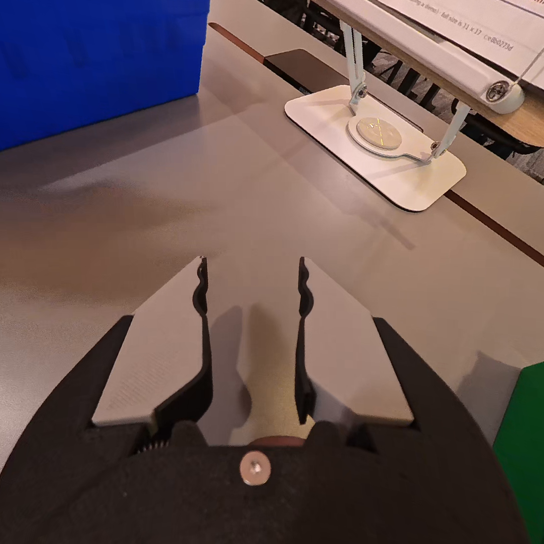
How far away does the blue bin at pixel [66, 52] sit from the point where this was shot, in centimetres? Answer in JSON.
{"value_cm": 21.0}
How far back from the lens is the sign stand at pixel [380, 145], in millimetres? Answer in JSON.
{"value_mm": 357}
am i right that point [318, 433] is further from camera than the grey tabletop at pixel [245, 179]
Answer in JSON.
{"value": false}
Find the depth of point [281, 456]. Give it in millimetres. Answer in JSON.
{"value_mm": 50}
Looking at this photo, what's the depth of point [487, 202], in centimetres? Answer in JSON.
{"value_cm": 36.7}
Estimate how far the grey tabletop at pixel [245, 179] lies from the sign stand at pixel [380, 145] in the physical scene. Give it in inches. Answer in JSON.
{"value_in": 7.5}
